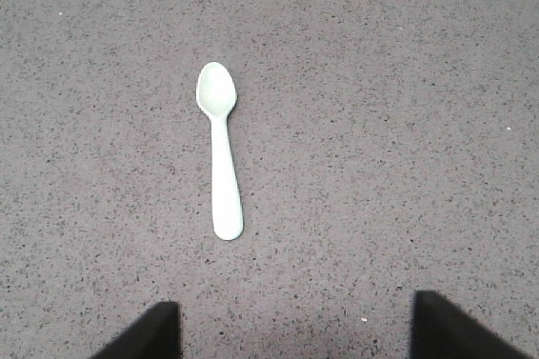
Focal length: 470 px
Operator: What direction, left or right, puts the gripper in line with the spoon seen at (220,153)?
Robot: left
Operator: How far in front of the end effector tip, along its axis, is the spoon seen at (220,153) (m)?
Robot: 0.253
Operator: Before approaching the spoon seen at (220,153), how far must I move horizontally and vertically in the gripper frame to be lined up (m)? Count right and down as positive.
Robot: (-0.053, 0.023)
